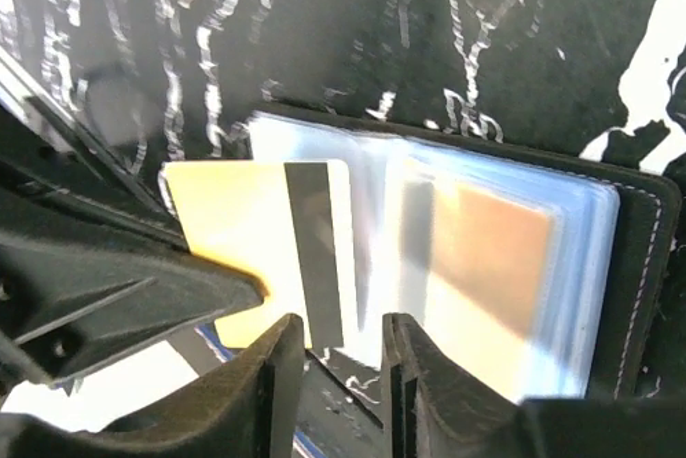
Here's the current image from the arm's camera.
<question>Measuring x from the photo's centre, increasing to the right, is the card near (239,249)'s horizontal error negative or positive?</question>
<answer>negative</answer>
<question>If the card near (239,249) must end up exactly halfway across the photo, which way does it travel, left or right?</question>
<answer>right</answer>
